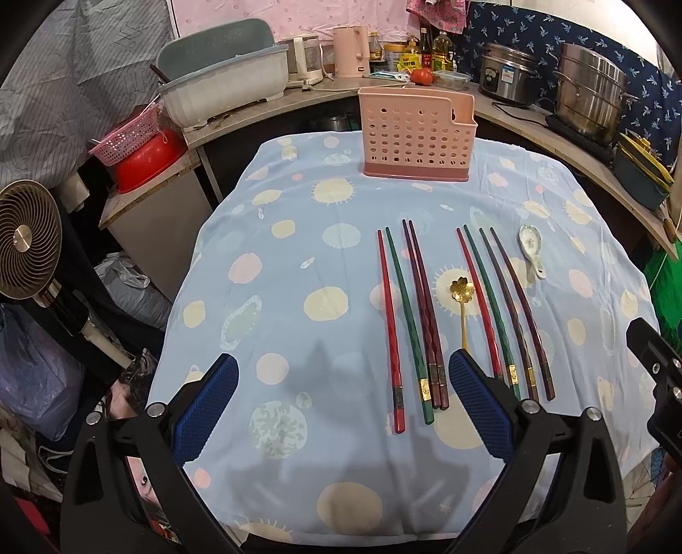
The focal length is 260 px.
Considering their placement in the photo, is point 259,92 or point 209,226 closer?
point 209,226

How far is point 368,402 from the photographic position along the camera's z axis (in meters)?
0.202

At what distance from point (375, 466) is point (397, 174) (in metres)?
0.412

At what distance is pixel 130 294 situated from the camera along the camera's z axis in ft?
2.183

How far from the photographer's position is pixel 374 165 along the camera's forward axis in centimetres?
41.3

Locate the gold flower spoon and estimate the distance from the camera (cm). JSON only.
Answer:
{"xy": [461, 298], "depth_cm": 26.0}

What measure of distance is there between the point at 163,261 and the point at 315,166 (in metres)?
0.621

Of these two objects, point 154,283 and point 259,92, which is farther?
point 154,283

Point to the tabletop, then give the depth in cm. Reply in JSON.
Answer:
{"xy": [299, 239], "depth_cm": 33.6}

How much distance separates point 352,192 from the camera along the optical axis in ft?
1.270

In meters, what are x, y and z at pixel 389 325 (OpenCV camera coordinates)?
(0.046, 0.047, 0.248)

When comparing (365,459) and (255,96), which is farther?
(255,96)

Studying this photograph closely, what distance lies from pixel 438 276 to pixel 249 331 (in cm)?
21.3

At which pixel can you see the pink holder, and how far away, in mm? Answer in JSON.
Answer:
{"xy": [418, 137], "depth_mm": 352}

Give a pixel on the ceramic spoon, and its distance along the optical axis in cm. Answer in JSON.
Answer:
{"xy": [531, 249], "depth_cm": 29.1}

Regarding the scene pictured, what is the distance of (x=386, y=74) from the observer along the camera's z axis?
0.851 metres

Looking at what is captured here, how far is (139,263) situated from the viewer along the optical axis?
666 mm

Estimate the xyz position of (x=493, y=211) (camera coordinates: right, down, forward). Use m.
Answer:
(0.228, -0.098, 0.339)

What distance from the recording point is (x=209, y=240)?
1.179 feet

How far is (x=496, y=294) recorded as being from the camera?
25.9cm

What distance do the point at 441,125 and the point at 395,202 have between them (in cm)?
14.6
